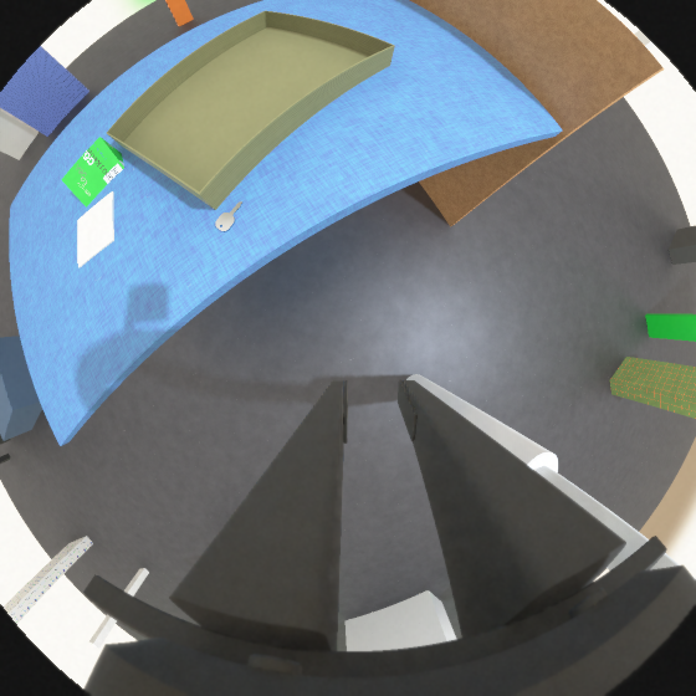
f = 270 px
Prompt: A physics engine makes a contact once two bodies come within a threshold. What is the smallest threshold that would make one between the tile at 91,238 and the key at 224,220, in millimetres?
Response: 175

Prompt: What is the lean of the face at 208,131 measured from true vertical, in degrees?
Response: 90

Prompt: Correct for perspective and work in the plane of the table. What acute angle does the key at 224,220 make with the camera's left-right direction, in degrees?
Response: 52

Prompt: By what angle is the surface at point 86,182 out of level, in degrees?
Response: 54

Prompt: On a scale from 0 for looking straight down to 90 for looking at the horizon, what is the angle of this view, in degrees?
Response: 5

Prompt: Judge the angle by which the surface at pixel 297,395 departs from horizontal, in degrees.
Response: 0

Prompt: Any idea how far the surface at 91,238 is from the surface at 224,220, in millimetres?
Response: 246

